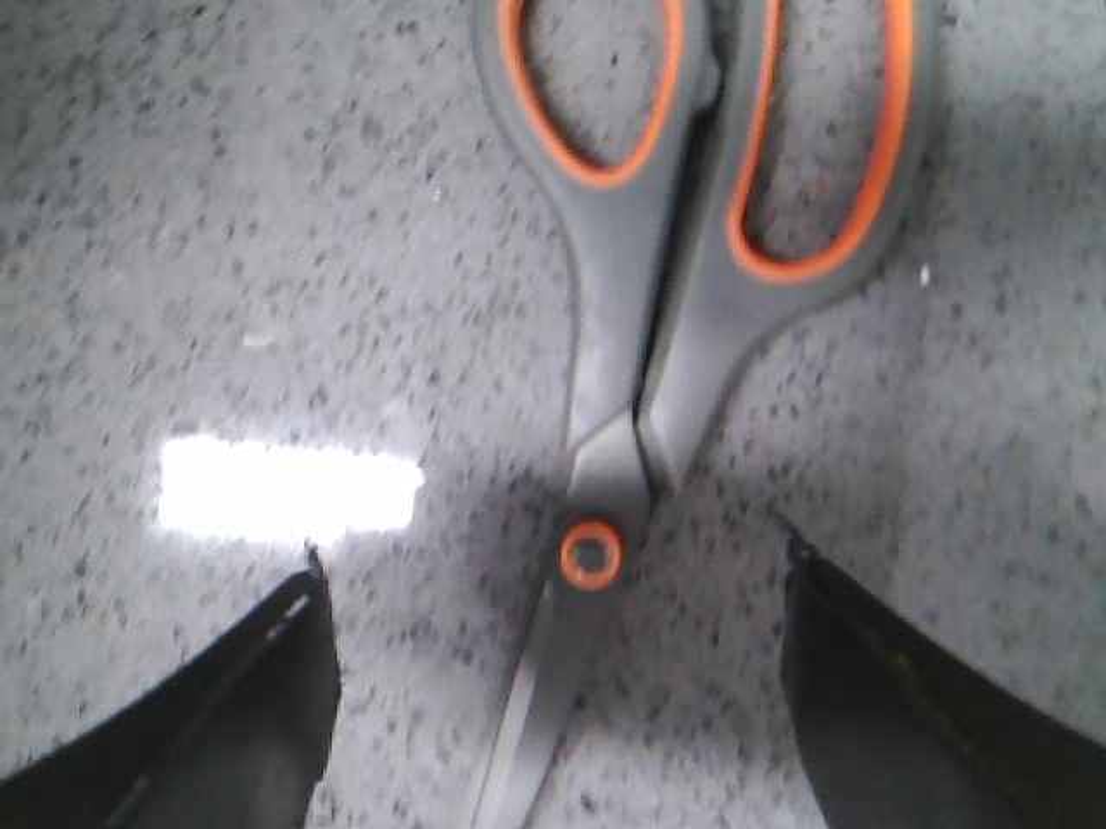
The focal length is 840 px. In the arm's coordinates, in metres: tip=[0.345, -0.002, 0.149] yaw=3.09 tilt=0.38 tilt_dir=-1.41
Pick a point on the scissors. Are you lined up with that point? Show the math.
Scissors: pixel (654, 367)
Where the gripper would land: (577, 580)
Error right in the picture ≈ 0.014 m
Error up in the picture ≈ 0.037 m
Picture right, in the arm's axes = (cos(yaw), sin(yaw)) = (cos(3.09), sin(3.09)) = (-0.999, 0.052)
Picture up, in the arm's axes = (-sin(yaw), cos(yaw)) = (-0.052, -0.999)
Move = error right × picture right + error up × picture up = 0.014 × (-0.999, 0.052) + 0.037 × (-0.052, -0.999) = (-0.016, -0.036) m
Target = tip + move = (0.345, -0.002) + (-0.016, -0.036) = (0.329, -0.038) m
Length of the move = √((-0.016)² + (-0.036)²) = 0.039 m
Lined up (within 0.02 m)? 0.039 ≥ 0.02, so no
